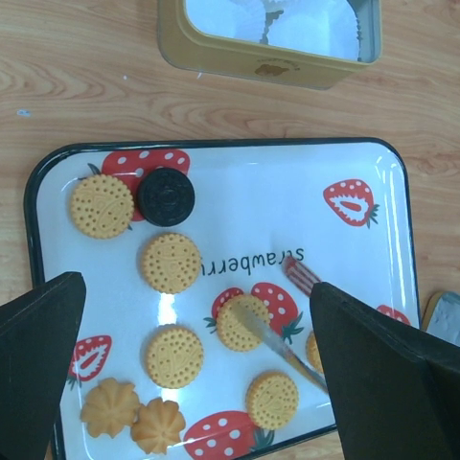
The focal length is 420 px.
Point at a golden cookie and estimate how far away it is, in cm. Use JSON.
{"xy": [101, 196], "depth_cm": 30.5}
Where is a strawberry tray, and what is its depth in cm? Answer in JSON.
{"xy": [301, 198], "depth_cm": 38.0}
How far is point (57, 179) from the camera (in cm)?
29.7
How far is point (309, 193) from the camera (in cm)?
38.3
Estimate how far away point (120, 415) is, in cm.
31.2
